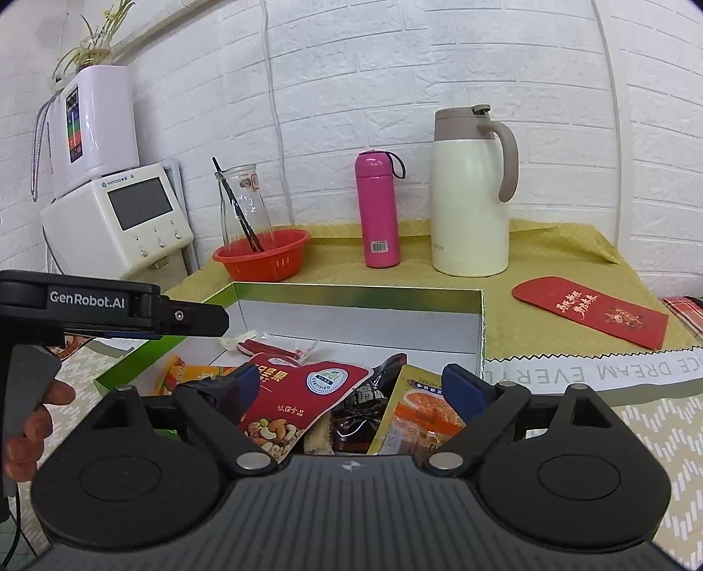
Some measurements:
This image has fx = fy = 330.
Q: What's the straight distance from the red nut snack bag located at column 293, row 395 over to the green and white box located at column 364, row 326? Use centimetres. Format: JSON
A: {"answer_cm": 13.2}
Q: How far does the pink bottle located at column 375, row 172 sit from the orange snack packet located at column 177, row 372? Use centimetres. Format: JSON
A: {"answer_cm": 41.2}
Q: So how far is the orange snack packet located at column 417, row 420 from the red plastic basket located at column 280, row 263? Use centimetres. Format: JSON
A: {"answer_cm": 39.6}
